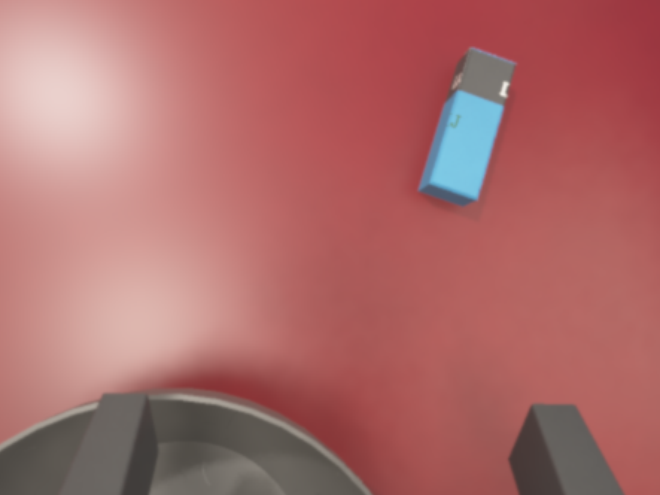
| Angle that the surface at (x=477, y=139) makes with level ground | 0 deg |
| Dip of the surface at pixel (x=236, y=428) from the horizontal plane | 54 deg |
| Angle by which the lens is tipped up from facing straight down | 10 deg |
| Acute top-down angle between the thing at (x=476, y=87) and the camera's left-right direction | 72 deg |
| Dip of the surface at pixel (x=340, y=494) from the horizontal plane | 66 deg |
